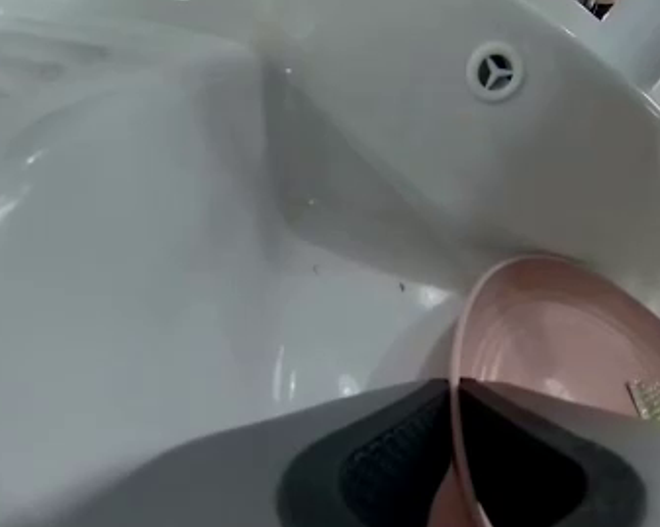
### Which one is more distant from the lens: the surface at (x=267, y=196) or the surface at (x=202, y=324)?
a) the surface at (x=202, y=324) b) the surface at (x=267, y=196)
b

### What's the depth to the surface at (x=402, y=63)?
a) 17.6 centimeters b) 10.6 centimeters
b

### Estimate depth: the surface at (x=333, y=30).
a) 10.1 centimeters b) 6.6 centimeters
a

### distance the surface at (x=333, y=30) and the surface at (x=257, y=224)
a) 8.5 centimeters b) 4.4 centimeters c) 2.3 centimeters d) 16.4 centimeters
a

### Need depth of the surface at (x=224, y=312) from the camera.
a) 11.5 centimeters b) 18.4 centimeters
a

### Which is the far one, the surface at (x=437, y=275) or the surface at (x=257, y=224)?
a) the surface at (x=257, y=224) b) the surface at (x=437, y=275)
b

